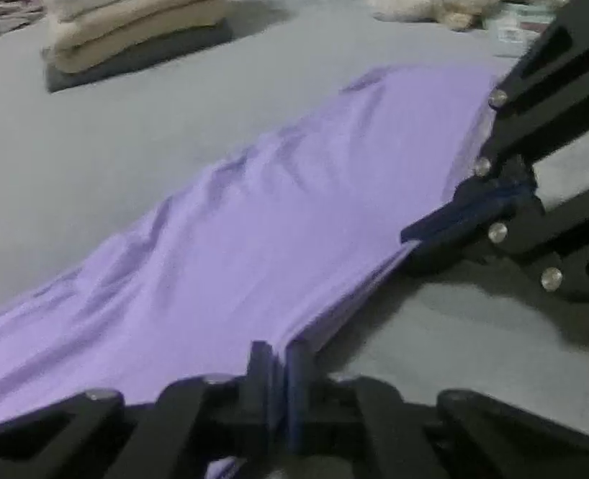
The estimated depth of the purple garment seen at column 252, row 222 from the camera is 248 mm.
The estimated depth of the spot at column 19, row 335 from the camera is 209 mm.
The estimated depth of the spot at column 301, row 139 from the camera is 308 mm.
The estimated depth of the spot at column 150, row 417 from the camera is 87 mm.
The estimated depth of the spot at column 524, row 252 from the camera is 162 mm.
The estimated depth of the spot at column 103, row 374 from the camera is 181 mm.
The estimated depth of the spot at column 281, row 31 from the camera is 527 mm.
Along the camera's viewing axis, the spot at column 42, row 468 is 67 mm out.
